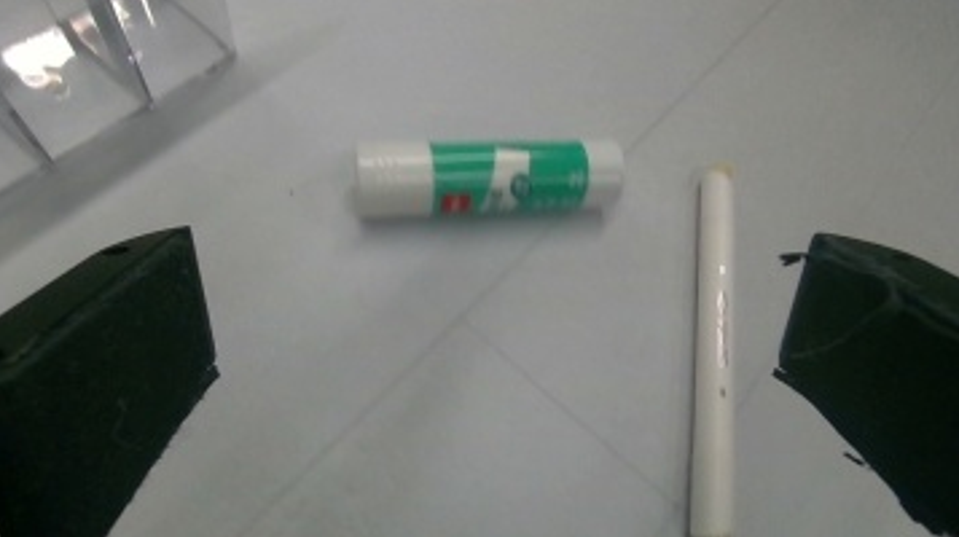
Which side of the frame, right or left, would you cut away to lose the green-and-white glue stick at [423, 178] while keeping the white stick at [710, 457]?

left

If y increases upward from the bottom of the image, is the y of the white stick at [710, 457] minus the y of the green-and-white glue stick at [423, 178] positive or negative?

negative

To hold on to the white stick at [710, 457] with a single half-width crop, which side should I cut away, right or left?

left

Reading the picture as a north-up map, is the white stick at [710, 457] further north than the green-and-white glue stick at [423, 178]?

no

